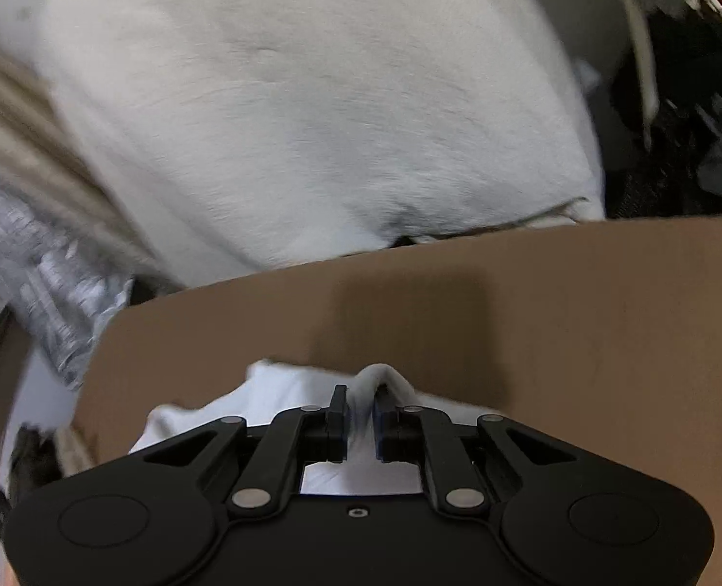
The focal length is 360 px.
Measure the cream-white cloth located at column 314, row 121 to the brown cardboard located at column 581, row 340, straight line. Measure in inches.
about 12.3 inches

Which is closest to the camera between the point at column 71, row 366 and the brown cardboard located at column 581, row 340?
the brown cardboard located at column 581, row 340

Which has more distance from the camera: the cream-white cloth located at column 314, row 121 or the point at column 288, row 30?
the cream-white cloth located at column 314, row 121

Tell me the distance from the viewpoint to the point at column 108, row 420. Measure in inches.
about 17.0 inches

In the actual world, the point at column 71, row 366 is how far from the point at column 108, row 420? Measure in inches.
about 21.8 inches

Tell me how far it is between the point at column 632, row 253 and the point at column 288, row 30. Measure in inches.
about 13.1 inches

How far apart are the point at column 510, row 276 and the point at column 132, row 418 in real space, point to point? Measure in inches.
about 18.0 inches

